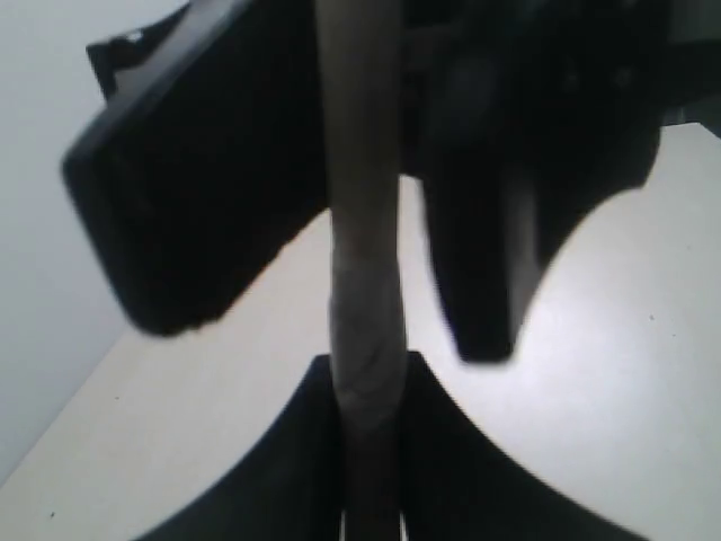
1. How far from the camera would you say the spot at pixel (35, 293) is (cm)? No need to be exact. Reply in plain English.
46 centimetres from the camera.
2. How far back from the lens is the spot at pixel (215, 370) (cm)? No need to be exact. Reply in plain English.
It's about 50 centimetres away.
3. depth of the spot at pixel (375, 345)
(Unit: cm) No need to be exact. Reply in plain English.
About 9 centimetres.
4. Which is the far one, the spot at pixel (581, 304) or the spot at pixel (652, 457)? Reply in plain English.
The more distant is the spot at pixel (581, 304).
